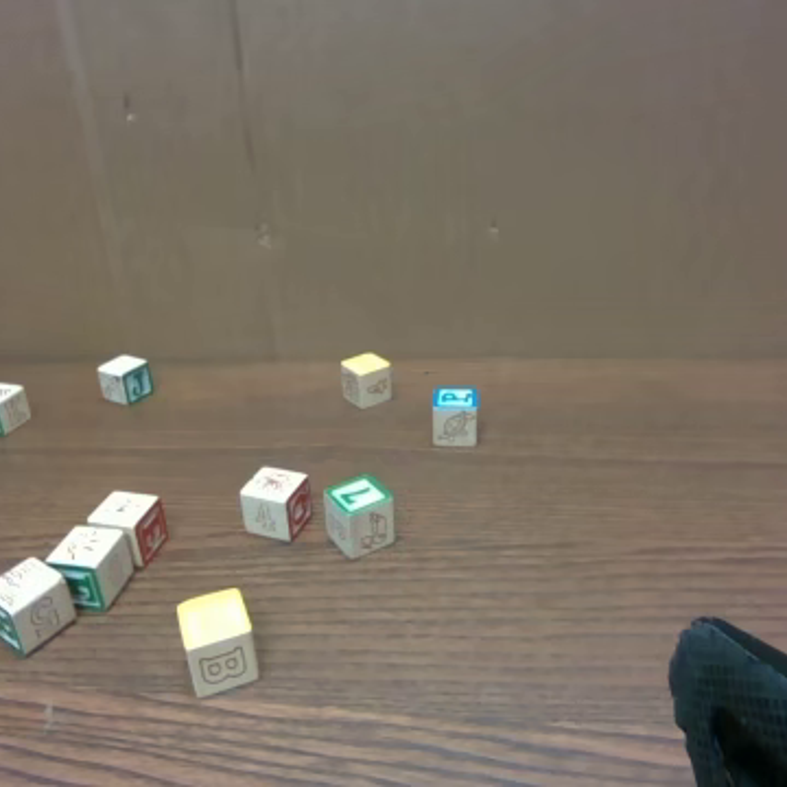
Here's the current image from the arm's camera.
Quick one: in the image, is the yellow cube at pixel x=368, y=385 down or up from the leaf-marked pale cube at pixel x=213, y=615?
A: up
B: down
A

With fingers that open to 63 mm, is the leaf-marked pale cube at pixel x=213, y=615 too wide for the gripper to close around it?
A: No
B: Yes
A

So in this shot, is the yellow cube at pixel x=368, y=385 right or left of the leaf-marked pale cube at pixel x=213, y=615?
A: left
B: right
B

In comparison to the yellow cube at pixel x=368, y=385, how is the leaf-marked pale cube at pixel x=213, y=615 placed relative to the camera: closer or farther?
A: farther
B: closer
B

